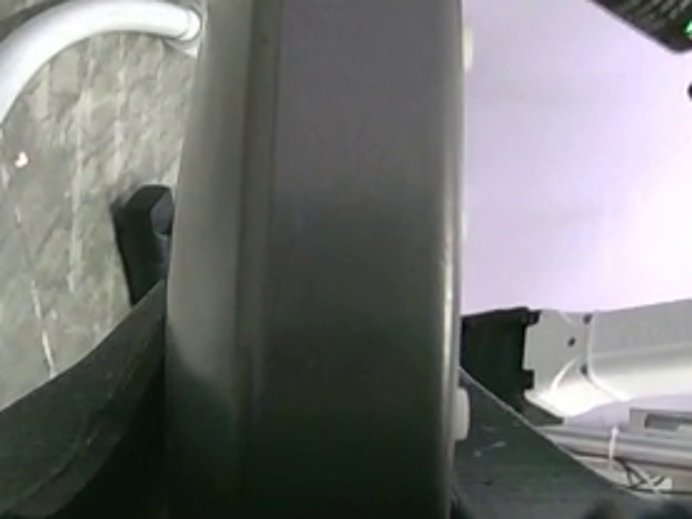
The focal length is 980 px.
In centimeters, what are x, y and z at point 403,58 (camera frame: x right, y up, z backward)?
(0.4, 1.3, -6.5)

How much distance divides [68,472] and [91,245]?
1.052ft

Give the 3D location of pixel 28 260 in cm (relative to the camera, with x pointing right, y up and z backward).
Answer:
(-11.4, 0.0, -35.0)

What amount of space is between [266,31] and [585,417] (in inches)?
41.86

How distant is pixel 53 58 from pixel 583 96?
0.658 m

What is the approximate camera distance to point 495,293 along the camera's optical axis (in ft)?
3.428

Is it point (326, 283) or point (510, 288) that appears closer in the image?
point (326, 283)

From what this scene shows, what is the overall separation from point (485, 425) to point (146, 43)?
35.7 centimetres

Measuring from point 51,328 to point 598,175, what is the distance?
69.2 cm

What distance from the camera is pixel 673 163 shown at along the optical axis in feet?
3.025

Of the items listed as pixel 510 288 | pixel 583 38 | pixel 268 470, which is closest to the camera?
pixel 268 470

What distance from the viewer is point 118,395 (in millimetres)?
100

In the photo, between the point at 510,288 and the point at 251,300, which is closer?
the point at 251,300

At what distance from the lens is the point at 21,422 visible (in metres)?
0.092

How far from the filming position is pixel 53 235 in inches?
14.34

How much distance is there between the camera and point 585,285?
3.315ft

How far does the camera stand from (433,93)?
65 mm

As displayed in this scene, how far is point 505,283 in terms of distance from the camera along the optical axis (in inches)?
40.79

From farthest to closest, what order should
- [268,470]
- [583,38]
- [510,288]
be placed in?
[510,288] > [583,38] > [268,470]

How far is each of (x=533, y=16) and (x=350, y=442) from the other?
2.903ft

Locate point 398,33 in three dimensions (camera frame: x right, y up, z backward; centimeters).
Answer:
(0.4, 1.5, -6.5)

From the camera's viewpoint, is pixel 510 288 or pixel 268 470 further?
pixel 510 288

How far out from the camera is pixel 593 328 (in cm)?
65.9
